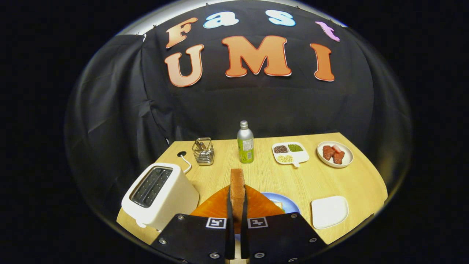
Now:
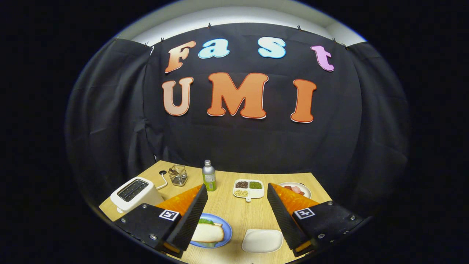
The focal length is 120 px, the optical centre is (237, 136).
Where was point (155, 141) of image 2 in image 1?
[164, 122]
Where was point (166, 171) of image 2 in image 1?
[186, 151]
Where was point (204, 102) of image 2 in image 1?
[220, 65]
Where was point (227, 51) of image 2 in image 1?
[236, 20]
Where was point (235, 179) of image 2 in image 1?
[270, 144]
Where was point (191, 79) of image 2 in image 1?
[201, 46]
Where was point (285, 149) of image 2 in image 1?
[313, 109]
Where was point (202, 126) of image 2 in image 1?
[221, 92]
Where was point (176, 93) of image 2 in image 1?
[184, 63]
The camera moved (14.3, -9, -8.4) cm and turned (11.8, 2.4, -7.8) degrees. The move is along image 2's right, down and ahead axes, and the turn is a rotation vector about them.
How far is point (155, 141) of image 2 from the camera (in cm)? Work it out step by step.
Same point in image 1: (164, 122)
Lens distortion: too large to triangulate
Depth ≈ 90.7 cm
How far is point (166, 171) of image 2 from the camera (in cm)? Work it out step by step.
Same point in image 1: (186, 151)
Lens distortion: too large to triangulate
Depth ≈ 65.7 cm
